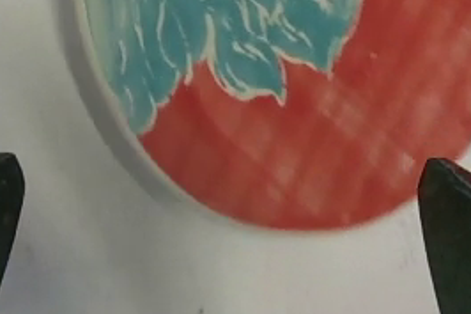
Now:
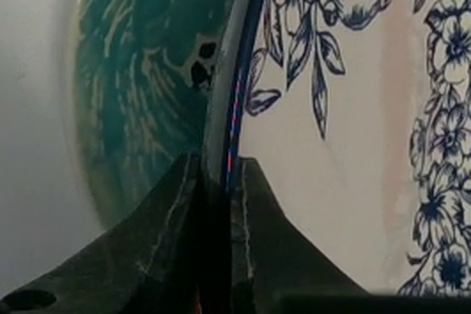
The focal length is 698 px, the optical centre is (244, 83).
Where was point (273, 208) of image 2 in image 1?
on the gripper
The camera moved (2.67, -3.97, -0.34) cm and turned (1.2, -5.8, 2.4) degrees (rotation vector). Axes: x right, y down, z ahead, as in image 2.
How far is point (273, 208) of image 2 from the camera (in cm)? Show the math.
Match in image 1: it moves with the camera, so can't triangulate
Depth by eye: about 11.2 cm
